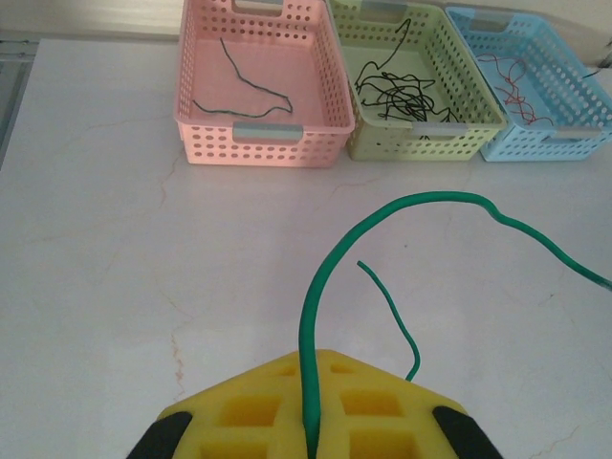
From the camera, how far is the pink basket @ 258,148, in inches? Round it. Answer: 18 inches
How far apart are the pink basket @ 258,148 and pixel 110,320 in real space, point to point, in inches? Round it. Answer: 10 inches
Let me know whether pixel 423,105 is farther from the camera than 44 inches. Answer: no
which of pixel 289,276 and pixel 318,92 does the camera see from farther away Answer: pixel 318,92
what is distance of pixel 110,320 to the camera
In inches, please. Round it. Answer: 14 inches
